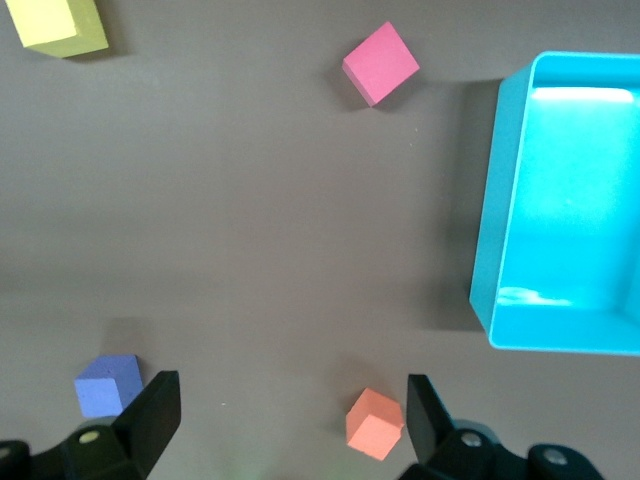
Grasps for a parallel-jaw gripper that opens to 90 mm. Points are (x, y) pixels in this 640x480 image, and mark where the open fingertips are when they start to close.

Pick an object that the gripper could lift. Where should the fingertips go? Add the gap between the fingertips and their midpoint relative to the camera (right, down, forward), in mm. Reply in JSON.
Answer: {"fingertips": [[344, 419], [402, 422]], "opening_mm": 84, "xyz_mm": [75, 265, 566]}

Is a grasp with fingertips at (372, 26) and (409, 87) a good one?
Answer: Yes

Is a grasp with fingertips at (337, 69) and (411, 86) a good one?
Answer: Yes

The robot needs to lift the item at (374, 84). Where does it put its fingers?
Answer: [[350, 92], [407, 43]]

